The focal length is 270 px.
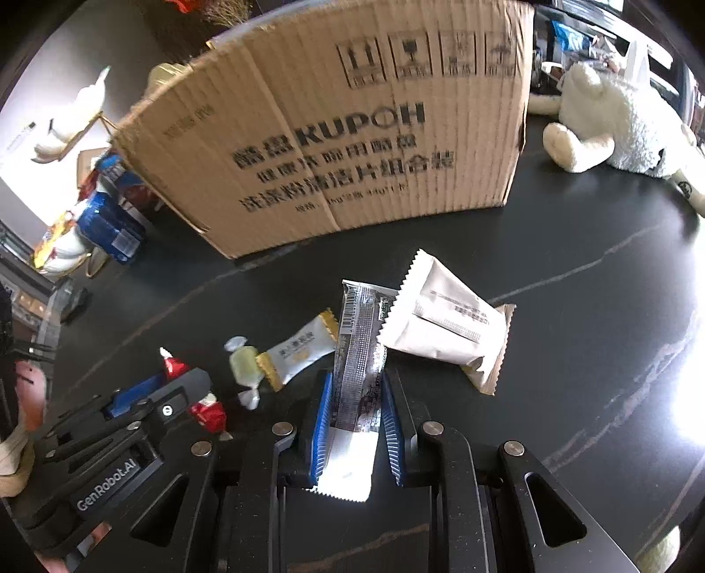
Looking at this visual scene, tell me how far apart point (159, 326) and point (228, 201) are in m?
0.155

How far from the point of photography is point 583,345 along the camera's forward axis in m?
0.123

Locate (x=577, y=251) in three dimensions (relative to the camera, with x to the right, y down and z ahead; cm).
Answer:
(16.1, -3.8, 14.6)

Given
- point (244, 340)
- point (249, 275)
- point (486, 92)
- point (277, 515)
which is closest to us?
point (277, 515)

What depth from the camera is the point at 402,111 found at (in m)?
0.106

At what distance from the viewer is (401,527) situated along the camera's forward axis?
111 mm

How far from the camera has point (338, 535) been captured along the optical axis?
0.115m

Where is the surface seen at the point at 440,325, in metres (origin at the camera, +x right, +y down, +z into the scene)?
(0.037, 0.010, 0.117)

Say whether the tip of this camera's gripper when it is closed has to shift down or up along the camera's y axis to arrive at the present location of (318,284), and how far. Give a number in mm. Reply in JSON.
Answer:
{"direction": "up", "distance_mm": 50}

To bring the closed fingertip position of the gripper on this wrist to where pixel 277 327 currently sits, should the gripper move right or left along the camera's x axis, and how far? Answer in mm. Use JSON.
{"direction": "left", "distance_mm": 55}

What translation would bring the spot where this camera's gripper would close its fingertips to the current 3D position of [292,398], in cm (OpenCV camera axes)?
(-4.1, 2.2, 2.8)

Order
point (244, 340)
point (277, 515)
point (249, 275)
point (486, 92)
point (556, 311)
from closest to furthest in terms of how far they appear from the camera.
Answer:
point (277, 515)
point (486, 92)
point (556, 311)
point (244, 340)
point (249, 275)

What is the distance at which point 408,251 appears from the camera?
7.06 inches

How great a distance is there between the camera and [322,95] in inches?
3.77

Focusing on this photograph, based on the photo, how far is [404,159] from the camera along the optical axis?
0.135m

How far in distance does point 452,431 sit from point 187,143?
175 mm

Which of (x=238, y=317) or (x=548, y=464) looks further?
(x=238, y=317)

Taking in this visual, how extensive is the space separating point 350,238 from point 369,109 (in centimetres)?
10.1

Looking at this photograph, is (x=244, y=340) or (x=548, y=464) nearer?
(x=548, y=464)

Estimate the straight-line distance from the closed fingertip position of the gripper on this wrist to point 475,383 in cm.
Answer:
6.2

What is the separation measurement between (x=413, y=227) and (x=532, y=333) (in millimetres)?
108

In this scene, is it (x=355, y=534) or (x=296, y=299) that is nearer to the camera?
(x=355, y=534)

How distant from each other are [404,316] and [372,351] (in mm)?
22

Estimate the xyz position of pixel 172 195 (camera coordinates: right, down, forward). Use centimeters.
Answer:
(-11.9, -7.0, 13.6)

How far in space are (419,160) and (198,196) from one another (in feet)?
0.448

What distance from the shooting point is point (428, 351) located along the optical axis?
0.390 ft

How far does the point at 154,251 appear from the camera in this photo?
0.889 ft
